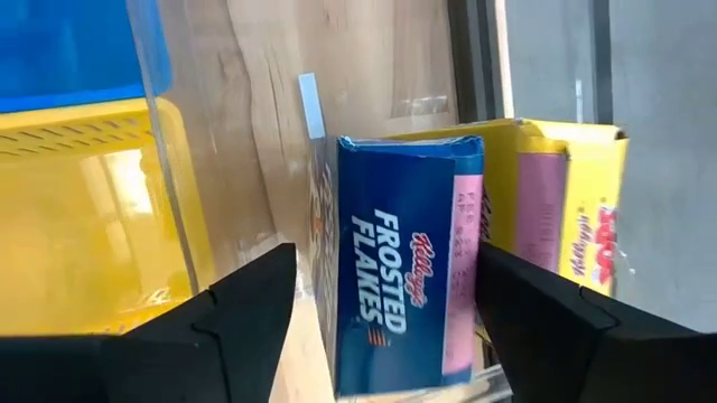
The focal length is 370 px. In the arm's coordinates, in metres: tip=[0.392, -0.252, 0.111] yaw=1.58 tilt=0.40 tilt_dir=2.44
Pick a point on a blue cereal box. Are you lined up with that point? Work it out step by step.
Blue cereal box: at (403, 269)
Where the gripper would land: (390, 262)
Offset right in the picture ≈ -0.002 m
Offset up in the picture ≈ 0.003 m
Picture right, in the arm's axes = (cos(yaw), sin(yaw)) = (cos(1.58), sin(1.58)) = (-0.009, 1.000)
Picture up, in the arm's axes = (-sin(yaw), cos(yaw)) = (-1.000, -0.009)
Move = offset right × picture right + offset up × picture up = -0.002 × (-0.009, 1.000) + 0.003 × (-1.000, -0.009) = (-0.003, -0.002) m
New position = tip + move = (0.392, -0.252) + (-0.003, -0.002) = (0.389, -0.254) m
Length of the move = √((-0.003)² + (-0.002)²) = 0.004 m
Lined up (within 0.02 m)? 0.004 < 0.02, so yes
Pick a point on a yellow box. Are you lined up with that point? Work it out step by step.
Yellow box: at (560, 213)
Where the gripper would land: (390, 262)
Offset right in the picture ≈ 0.046 m
Offset up in the picture ≈ 0.016 m
Picture right, in the arm's axes = (cos(yaw), sin(yaw)) = (cos(1.58), sin(1.58)) = (-0.009, 1.000)
Picture up, in the arm's axes = (-sin(yaw), cos(yaw)) = (-1.000, -0.009)
Move = offset right × picture right + offset up × picture up = 0.046 × (-0.009, 1.000) + 0.016 × (-1.000, -0.009) = (-0.016, 0.046) m
New position = tip + move = (0.392, -0.252) + (-0.016, 0.046) = (0.376, -0.206) m
Length of the move = √((-0.016)² + 0.046²) = 0.049 m
Lined up (within 0.02 m)? 0.049 ≥ 0.02, so no
